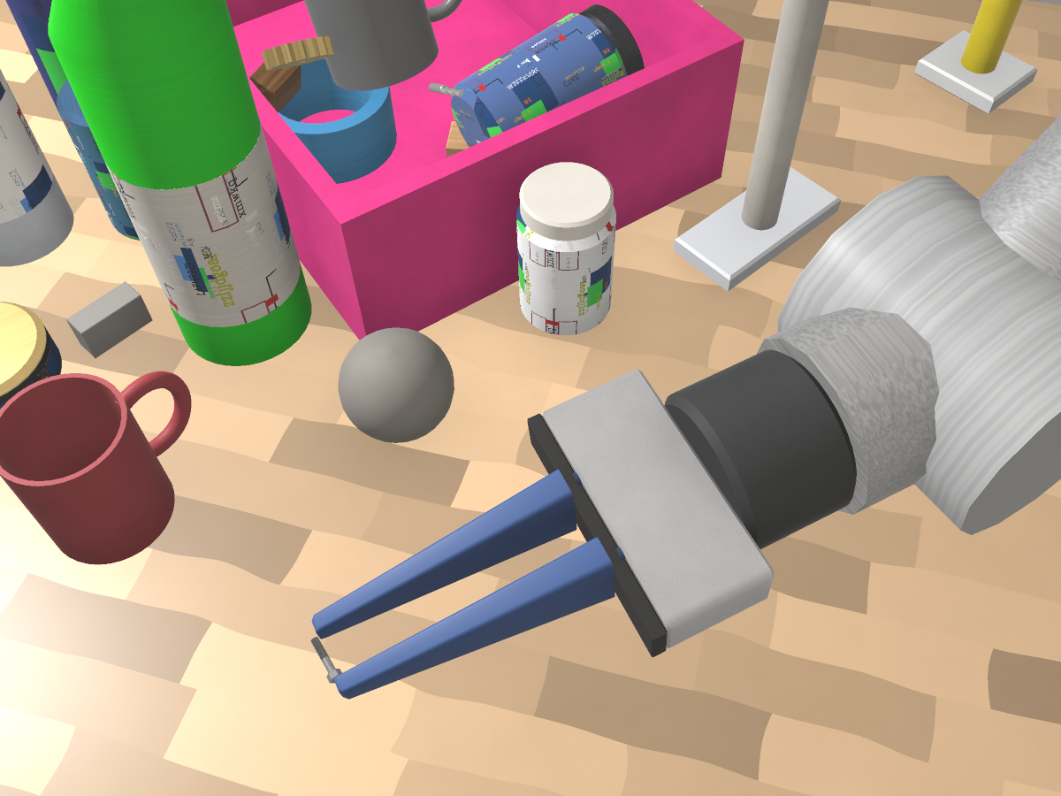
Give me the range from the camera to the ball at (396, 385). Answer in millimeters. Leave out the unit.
599
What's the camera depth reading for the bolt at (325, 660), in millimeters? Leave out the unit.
367
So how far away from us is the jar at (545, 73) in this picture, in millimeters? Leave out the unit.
699
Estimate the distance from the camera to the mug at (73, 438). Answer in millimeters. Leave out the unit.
615
